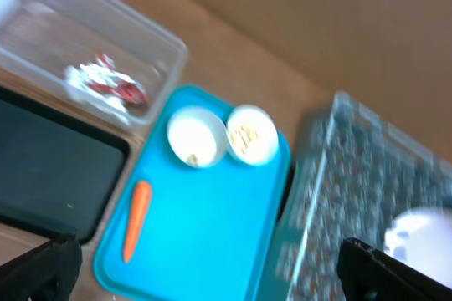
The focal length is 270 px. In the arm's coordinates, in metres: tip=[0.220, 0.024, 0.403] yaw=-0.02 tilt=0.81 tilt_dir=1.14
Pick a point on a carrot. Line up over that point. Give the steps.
Carrot: pixel (143, 189)
Where the gripper would land: (114, 230)
Error right in the picture ~ 0.041 m
Error up in the picture ~ 0.069 m
Picture right, in the arm's axes = (cos(yaw), sin(yaw)) = (cos(-0.02), sin(-0.02)) = (1.000, -0.020)
Picture up, in the arm's axes = (-sin(yaw), cos(yaw)) = (0.020, 1.000)
Move = error right * picture right + error up * picture up = 0.041 * (1.000, -0.020) + 0.069 * (0.020, 1.000) = (0.042, 0.068) m
Target = tip + move = (0.220, 0.024) + (0.042, 0.068) = (0.262, 0.092) m
Distance to move = sqrt(0.042**2 + 0.068**2) = 0.080 m
Lined up before moving (within 0.02 m)? 0.080 >= 0.02, so no
